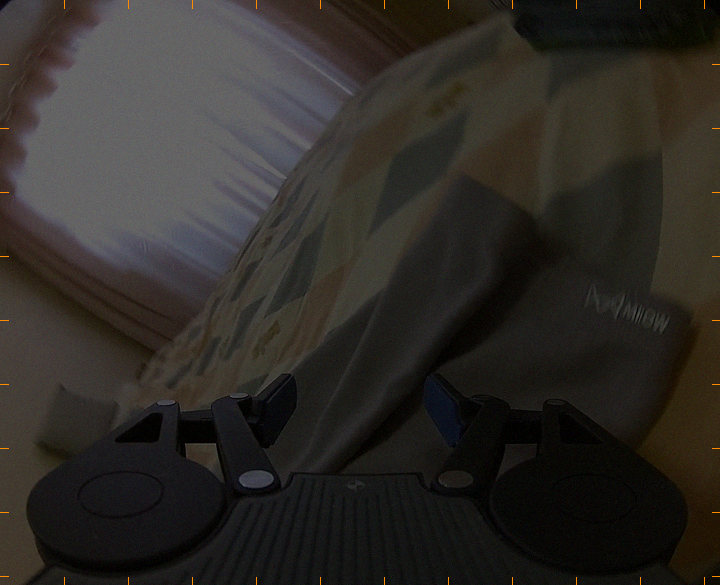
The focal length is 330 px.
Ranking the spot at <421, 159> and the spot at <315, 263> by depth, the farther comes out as the spot at <315, 263>.
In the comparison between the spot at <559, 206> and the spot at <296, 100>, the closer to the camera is the spot at <559, 206>.
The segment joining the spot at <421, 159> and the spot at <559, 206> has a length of 9.0 inches.
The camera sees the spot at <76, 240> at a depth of 63.3 inches.
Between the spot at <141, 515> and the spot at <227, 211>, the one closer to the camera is the spot at <141, 515>.
